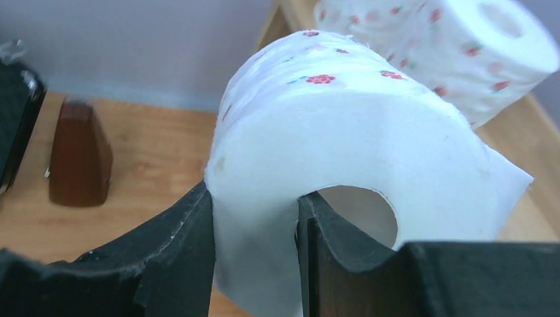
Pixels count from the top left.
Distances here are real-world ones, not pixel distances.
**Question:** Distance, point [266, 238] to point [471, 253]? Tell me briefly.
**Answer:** distance from point [266, 238] to point [471, 253] is roughly 3.9 in

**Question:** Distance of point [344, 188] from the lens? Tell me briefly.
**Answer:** Point [344, 188] lies at roughly 5.1 in from the camera.

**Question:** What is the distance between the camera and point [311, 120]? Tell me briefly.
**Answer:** In camera coordinates, point [311, 120] has a depth of 4.3 in.

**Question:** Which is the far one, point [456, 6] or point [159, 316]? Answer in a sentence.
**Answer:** Between point [456, 6] and point [159, 316], the one lying at greater depth is point [456, 6].

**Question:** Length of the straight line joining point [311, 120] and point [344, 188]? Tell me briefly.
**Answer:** Point [311, 120] and point [344, 188] sit about 1.3 in from each other.

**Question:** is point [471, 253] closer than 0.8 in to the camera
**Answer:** No.

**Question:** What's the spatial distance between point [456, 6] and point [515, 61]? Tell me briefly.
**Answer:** Point [456, 6] and point [515, 61] sit about 2.2 in from each other.

